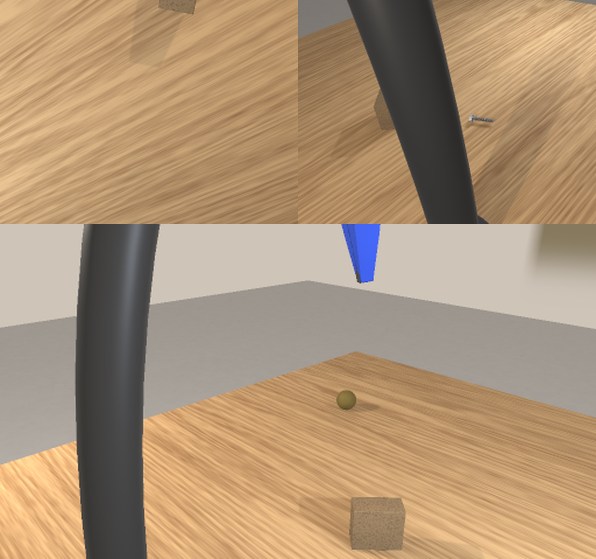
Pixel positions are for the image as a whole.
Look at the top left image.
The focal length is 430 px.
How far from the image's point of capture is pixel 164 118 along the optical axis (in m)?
0.506

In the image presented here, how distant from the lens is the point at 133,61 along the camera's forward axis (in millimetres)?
462

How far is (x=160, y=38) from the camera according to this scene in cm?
43.9

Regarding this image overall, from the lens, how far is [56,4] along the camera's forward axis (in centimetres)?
43.1

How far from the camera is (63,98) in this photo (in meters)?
0.507
